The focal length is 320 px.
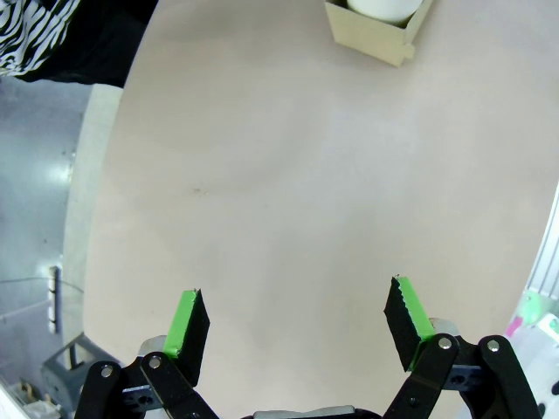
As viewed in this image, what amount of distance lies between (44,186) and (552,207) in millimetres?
2279

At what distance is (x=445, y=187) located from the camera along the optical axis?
1.058 ft

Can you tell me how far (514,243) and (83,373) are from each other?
1957 millimetres

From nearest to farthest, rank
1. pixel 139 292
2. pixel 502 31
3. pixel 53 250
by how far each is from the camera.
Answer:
pixel 502 31 < pixel 139 292 < pixel 53 250

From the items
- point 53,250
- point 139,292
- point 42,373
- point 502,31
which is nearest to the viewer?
point 502,31

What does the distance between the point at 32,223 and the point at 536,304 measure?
248.5cm

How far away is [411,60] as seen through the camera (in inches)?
12.49

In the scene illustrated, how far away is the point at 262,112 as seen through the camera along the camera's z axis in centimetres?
36.4

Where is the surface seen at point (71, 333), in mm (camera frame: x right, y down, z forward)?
(-1397, 799, 1702)

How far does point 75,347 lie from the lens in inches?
62.76

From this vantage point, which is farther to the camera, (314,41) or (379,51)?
(314,41)

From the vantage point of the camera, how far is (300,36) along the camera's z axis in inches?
13.57

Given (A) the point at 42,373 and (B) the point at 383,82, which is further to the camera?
(A) the point at 42,373

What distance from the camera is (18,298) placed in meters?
1.850

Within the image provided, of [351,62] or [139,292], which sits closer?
[351,62]

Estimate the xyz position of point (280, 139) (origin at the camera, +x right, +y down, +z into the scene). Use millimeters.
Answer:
(2, -87, 362)

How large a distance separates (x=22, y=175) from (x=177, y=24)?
2.111m

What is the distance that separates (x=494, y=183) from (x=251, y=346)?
366 mm

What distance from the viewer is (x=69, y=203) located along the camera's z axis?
157.7 cm

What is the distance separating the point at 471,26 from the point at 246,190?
0.355 meters

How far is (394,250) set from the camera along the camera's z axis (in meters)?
0.343

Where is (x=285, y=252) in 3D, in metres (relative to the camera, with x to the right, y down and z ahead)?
(0.007, 0.046, 0.373)

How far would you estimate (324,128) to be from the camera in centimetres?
35.0
